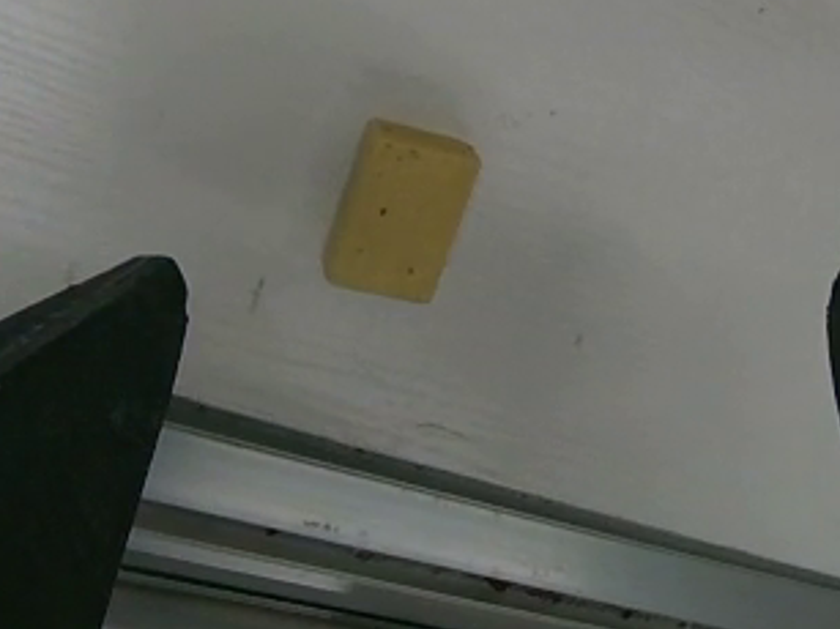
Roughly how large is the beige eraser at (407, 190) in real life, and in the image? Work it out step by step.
Physical size ≈ 3.3 cm
Endpoints: (373, 291), (428, 133)
Apparent size = sqrt((428 - 373)^2 + (291 - 133)^2) = 167 px
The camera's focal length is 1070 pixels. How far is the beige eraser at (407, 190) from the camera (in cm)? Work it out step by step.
Depth = focal length * physical size / apparent size = 1070 * 3.3 / 167 = 21.1 cm
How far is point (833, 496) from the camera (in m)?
0.281
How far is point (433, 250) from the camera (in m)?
0.212
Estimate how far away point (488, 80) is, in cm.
21.4
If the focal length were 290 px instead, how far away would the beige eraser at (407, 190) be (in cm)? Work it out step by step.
Depth = focal length * physical size / apparent size = 290 * 3.3 / 167 = 5.7 cm
